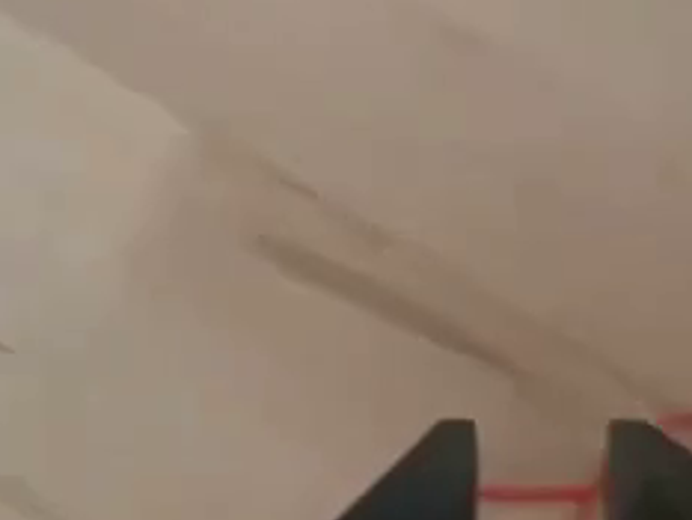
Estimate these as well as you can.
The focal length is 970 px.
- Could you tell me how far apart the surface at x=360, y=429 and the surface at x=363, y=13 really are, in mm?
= 91
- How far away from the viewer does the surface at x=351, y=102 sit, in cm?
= 21.4
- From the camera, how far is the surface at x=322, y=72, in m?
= 0.215
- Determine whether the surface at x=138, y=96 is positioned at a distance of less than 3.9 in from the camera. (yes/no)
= no
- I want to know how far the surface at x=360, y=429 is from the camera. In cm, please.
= 21.8
